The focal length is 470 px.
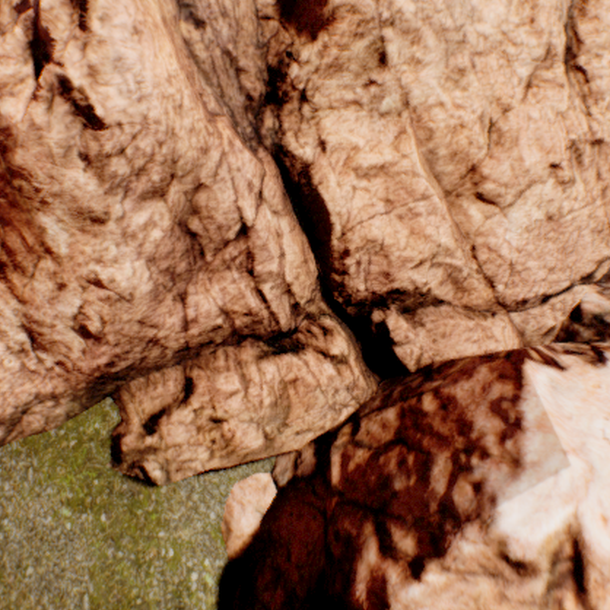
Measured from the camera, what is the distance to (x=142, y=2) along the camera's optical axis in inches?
158

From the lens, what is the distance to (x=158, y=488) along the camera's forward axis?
5673 mm

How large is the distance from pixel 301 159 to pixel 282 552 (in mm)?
4395

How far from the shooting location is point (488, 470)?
408 centimetres

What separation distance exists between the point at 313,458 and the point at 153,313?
8.29ft

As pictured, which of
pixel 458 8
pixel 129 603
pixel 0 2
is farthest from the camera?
pixel 129 603

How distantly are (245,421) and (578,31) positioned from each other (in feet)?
19.8

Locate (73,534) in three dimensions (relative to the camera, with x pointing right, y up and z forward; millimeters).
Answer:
(-2670, -2638, 5557)

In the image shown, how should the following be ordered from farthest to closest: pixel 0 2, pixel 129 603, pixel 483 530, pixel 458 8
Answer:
pixel 129 603, pixel 458 8, pixel 0 2, pixel 483 530

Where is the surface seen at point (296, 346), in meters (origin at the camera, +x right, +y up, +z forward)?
(-0.10, -0.52, 6.00)

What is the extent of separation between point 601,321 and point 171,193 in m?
5.38

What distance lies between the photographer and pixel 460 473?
4.20 metres

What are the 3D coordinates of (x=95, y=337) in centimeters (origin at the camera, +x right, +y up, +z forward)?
(-231, -35, 520)

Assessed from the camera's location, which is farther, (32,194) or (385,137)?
(385,137)

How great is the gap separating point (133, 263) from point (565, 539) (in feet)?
14.8

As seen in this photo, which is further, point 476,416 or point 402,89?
point 402,89

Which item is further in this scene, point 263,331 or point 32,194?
point 263,331

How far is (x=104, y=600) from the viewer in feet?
17.4

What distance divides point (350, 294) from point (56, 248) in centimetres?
333

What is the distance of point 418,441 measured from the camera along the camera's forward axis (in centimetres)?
477

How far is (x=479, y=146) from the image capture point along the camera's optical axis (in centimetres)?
545

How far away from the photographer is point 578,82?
5418mm

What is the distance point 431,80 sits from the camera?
5.20 metres
